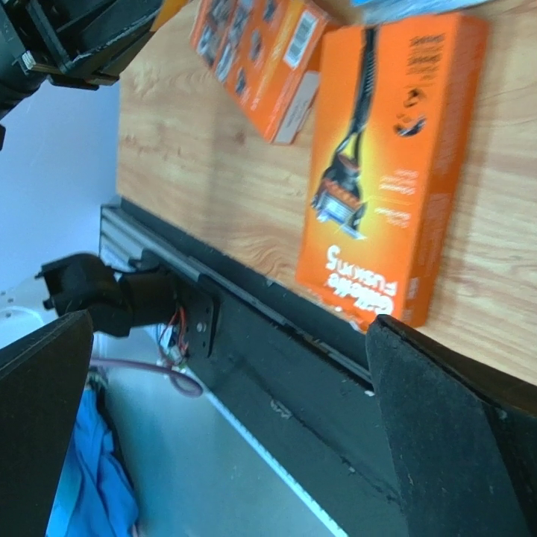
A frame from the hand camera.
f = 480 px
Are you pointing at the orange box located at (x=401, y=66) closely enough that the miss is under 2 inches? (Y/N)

N

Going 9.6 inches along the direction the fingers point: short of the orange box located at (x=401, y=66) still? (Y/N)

N

